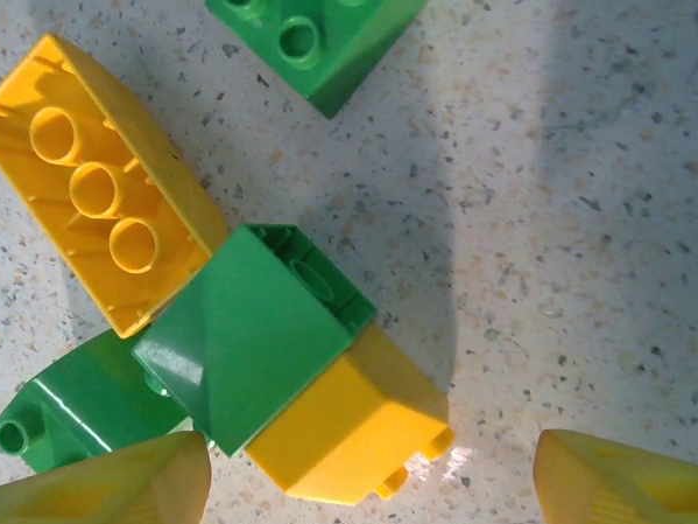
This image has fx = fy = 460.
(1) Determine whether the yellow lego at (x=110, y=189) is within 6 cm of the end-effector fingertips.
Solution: No.
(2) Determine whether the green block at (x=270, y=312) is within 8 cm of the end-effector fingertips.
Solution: Yes.
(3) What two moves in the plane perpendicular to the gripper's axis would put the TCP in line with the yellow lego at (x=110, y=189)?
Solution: Left by 6.2 cm and up by 4.5 cm.
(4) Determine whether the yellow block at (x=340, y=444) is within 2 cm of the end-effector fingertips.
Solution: Yes.
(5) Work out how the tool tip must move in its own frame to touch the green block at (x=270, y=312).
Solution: Left by 2.0 cm, up by 2.8 cm and forward by 0.9 cm.
